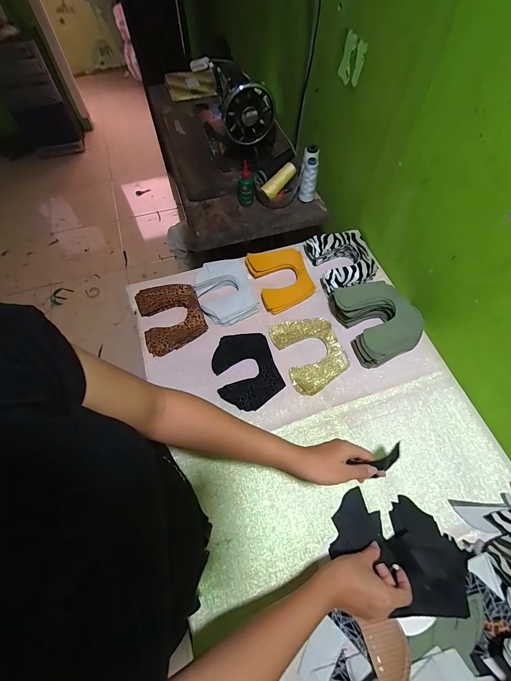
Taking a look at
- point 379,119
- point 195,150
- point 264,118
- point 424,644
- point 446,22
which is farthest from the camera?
point 195,150

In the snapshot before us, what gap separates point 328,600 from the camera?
1.246 ft

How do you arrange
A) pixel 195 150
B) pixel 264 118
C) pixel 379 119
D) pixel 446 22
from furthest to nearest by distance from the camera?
pixel 195 150, pixel 264 118, pixel 379 119, pixel 446 22

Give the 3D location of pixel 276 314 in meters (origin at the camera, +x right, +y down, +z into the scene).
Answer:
(0.048, -0.060, 0.700)

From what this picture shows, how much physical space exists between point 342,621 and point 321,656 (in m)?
0.05

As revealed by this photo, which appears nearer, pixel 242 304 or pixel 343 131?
pixel 242 304

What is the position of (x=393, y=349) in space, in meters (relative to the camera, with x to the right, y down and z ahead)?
(0.274, 0.017, 0.598)

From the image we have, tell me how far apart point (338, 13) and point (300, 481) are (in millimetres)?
1022

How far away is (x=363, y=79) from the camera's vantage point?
2.267 ft

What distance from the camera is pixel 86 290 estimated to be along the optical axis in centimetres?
166.6

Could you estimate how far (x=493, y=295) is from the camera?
1.638ft

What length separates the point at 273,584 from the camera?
0.47 m

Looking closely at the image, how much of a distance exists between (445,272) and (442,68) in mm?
335

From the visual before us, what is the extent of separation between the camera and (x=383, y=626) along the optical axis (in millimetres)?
427

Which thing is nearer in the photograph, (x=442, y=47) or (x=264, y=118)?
(x=442, y=47)

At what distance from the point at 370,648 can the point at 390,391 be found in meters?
0.39

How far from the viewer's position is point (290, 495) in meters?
0.53

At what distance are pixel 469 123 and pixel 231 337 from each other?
535 millimetres

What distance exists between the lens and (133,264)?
177.8cm

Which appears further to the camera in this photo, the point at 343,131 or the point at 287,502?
the point at 343,131

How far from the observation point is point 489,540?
486 millimetres

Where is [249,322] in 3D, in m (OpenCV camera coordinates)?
(-0.014, -0.041, 0.700)

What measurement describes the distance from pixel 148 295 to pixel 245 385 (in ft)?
1.02
